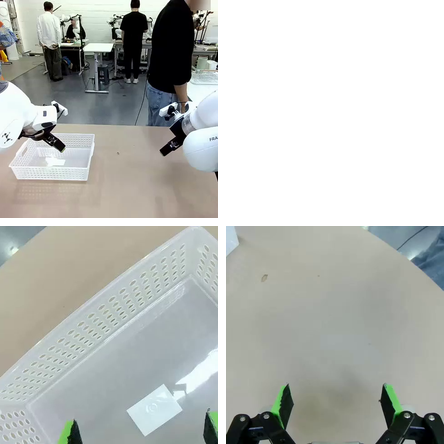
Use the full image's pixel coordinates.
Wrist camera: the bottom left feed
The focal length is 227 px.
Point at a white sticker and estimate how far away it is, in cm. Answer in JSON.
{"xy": [153, 414], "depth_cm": 23.8}
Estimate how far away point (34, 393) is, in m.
0.256
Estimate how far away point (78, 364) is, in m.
0.257
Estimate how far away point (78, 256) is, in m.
0.277
